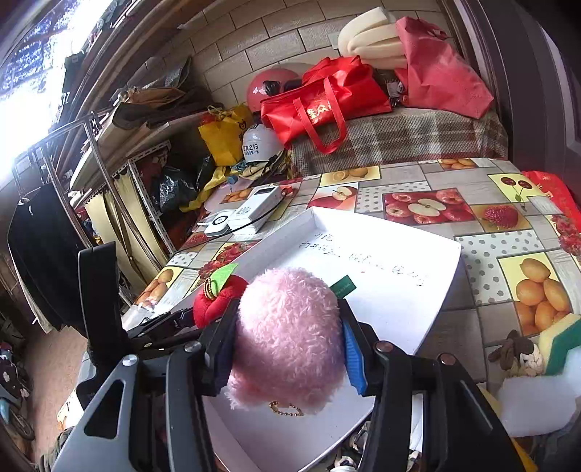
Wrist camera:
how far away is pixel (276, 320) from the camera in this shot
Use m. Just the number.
0.094
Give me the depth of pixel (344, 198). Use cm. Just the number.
45.2
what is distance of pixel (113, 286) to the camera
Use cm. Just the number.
10.3
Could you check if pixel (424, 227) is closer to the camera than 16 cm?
No.
